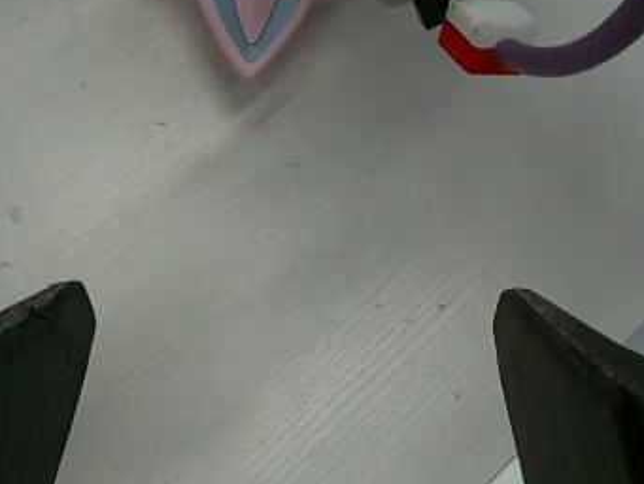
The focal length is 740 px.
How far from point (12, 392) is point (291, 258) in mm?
192

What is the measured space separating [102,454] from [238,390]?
5.5 centimetres

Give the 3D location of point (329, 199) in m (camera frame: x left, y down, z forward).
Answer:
(-0.003, -0.018, 0.312)

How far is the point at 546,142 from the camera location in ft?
1.136

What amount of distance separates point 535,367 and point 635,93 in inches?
11.27

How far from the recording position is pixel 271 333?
297 millimetres

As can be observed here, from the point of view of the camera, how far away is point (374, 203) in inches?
12.51

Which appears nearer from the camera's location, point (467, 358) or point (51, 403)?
point (51, 403)

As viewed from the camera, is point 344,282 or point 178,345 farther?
point 344,282

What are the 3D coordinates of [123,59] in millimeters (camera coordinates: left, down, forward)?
(80, -74, 297)

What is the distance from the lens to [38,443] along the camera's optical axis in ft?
0.414

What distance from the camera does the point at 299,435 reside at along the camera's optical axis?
0.963 feet

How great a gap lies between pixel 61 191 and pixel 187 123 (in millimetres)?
57

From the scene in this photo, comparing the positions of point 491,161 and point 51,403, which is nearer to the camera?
point 51,403

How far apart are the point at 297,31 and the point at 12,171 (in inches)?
5.18

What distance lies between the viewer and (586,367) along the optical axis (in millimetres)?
100

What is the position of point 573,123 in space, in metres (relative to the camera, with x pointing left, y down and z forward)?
(-0.120, -0.056, 0.352)

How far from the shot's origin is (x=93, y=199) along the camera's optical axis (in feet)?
0.938

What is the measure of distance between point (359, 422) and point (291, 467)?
33 millimetres

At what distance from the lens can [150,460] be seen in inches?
10.91

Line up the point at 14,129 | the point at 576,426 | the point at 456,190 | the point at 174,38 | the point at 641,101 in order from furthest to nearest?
1. the point at 641,101
2. the point at 456,190
3. the point at 174,38
4. the point at 14,129
5. the point at 576,426

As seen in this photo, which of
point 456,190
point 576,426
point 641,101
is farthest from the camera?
point 641,101

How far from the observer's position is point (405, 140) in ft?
1.071
